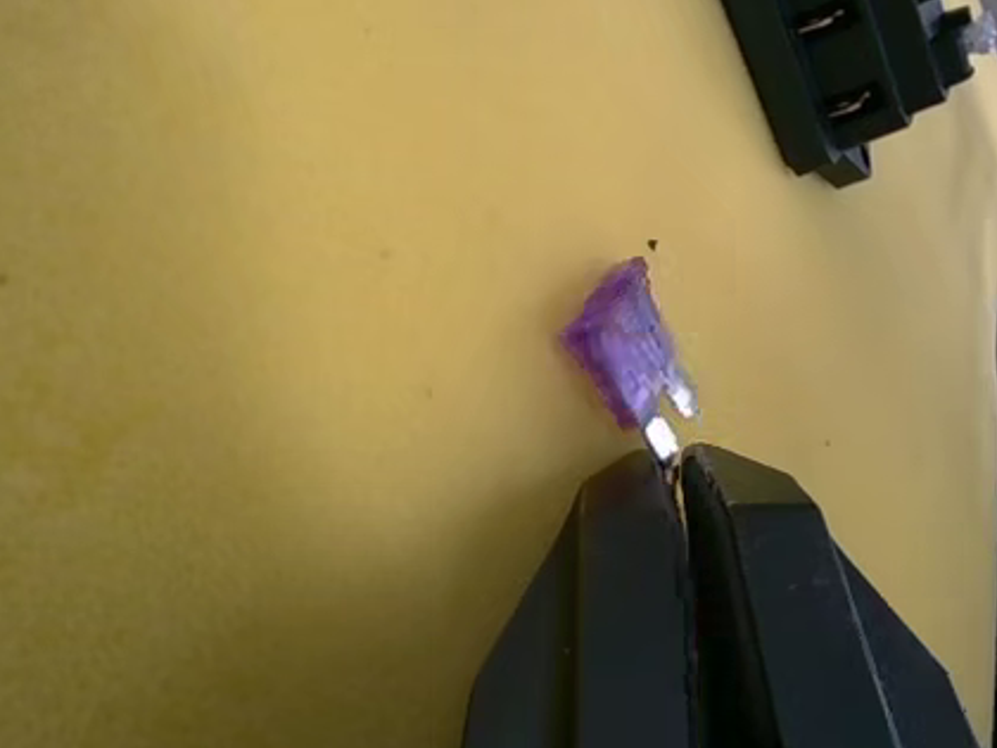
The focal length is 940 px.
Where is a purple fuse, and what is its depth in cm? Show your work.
Location: (618, 338)
Opposite edges: (598, 287), (663, 462)
Size in pixels = √((663 - 598)² + (462 - 287)²) = 187 px
Actual size ≈ 2.1 cm
Depth = focal length × actual size / size in pixels = 940 × 2.1 / 187 = 10.6 cm
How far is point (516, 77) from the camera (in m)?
0.11
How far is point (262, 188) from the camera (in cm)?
7.6
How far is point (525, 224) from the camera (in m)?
0.10
